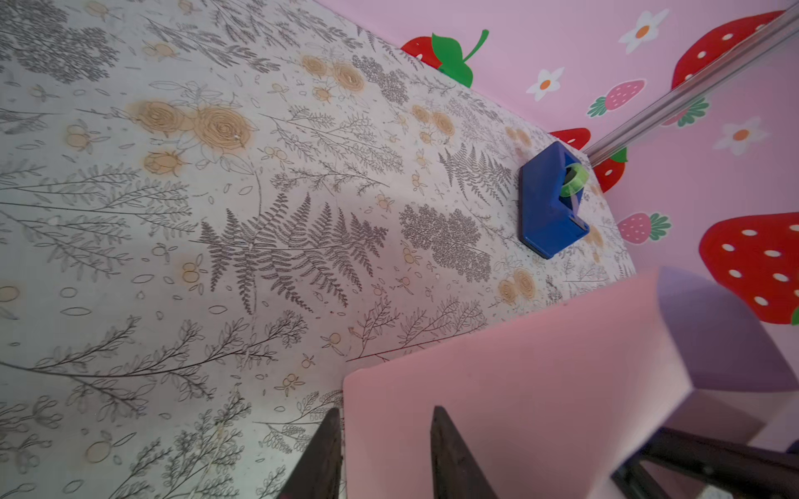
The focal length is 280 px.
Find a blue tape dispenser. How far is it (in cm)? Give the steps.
Location: (553, 177)
Endpoints: (554, 142), (554, 255)
Span in the image = 255 - 142 = 113 px
Real span ~ 16.2 cm
Distance = focal length * real span / span in the image = 280 * 16.2 / 113 = 40.1 cm
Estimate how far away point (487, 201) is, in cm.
39.2
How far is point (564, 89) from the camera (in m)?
0.555
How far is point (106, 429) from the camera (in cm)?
14.5
